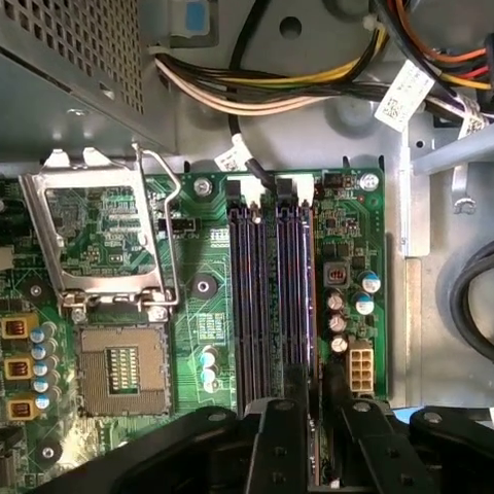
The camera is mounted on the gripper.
the open CPU socket_width:
4.1 centimeters
camera-to-open CPU socket distance:
18.2 centimeters
